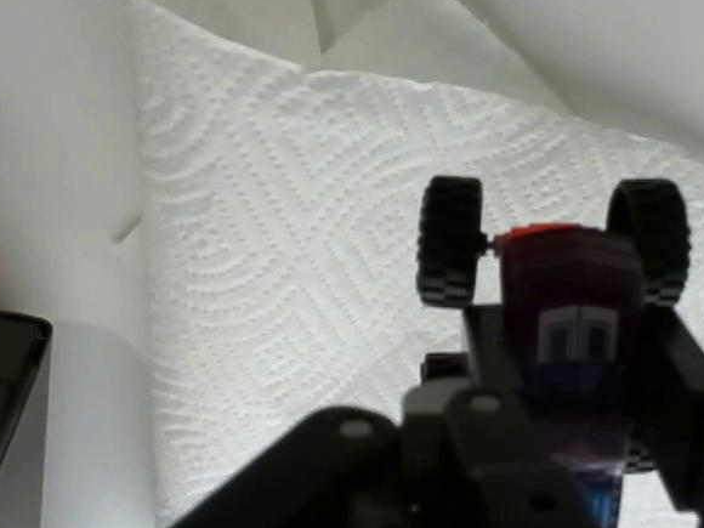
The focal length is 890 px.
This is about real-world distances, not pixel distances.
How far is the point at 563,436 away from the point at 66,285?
24.1cm

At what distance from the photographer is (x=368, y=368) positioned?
1.058ft

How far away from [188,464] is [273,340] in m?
0.072

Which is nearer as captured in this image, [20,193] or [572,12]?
[572,12]

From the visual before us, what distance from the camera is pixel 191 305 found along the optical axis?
0.289m

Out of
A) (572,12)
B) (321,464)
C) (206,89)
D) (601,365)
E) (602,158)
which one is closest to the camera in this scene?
(321,464)

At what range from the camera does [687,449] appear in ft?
0.411

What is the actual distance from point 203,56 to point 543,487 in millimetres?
169

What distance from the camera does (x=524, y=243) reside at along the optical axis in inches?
6.51

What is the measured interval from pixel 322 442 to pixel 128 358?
26.8 cm

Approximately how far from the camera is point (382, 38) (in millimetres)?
277

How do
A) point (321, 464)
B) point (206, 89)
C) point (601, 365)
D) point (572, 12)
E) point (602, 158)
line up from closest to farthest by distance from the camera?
1. point (321, 464)
2. point (601, 365)
3. point (206, 89)
4. point (572, 12)
5. point (602, 158)

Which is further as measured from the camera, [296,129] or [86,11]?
[86,11]

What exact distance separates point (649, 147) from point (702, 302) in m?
0.079

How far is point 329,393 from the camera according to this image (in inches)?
12.75

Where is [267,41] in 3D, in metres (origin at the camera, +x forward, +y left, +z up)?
(0.265, 0.025, 0.066)

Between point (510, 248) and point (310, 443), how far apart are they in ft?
0.218

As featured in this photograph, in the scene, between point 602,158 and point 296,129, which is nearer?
point 296,129

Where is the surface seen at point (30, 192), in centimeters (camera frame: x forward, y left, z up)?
(32.3, 11.3, 2.5)

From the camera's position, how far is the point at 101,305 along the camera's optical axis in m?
0.353

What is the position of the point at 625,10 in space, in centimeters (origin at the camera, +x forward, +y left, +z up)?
(27.7, -8.7, 8.1)

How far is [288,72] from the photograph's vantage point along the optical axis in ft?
0.782

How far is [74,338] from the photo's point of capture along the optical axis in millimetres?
362
